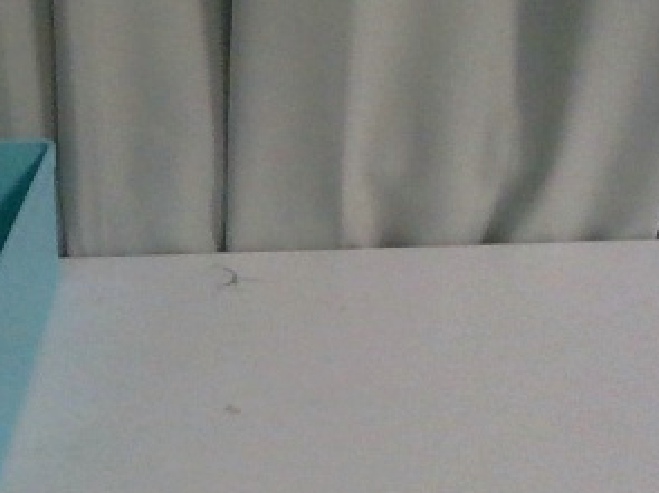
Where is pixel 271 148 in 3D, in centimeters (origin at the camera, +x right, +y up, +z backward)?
(-4.1, 6.7, -60.9)

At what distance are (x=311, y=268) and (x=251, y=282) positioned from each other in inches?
1.83

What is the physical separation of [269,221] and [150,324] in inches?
4.81

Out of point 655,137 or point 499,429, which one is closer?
point 499,429

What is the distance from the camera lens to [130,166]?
1.991 feet

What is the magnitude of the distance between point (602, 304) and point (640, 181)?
105mm

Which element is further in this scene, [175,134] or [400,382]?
[175,134]

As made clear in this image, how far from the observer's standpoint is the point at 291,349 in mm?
562

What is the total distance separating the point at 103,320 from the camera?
0.579 metres

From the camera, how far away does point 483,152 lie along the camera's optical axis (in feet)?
2.136

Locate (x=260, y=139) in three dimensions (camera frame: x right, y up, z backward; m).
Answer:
(-0.048, 0.073, -0.603)

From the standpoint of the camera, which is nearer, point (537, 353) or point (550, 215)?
point (537, 353)

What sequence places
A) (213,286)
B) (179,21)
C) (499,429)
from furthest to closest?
1. (213,286)
2. (179,21)
3. (499,429)

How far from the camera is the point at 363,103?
0.602m

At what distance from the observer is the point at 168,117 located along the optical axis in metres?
0.592

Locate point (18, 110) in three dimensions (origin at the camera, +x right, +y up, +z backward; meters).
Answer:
(-0.203, 0.090, -0.562)

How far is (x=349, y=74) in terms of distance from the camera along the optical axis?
581 millimetres

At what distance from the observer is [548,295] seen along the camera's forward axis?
0.631 m

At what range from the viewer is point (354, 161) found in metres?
0.626

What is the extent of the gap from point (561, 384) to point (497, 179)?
181 millimetres

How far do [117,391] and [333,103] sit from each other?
0.234 meters

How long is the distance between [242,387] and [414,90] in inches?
9.27

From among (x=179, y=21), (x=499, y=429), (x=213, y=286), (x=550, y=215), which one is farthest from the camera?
(x=550, y=215)
